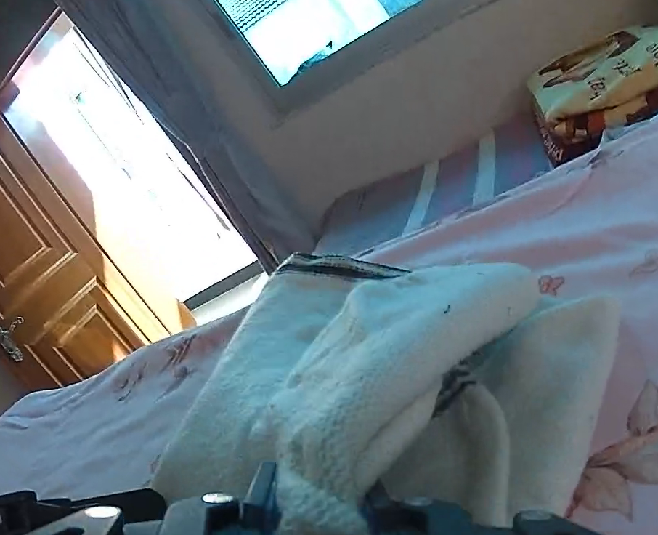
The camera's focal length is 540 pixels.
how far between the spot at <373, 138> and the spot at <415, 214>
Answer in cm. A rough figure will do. 59 cm
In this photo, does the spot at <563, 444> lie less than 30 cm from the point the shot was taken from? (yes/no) Yes
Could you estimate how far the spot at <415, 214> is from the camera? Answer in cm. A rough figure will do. 153 cm
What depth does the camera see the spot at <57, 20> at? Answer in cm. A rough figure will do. 209 cm
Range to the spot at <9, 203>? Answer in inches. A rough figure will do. 90 in
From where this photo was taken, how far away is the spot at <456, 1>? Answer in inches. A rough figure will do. 67 in
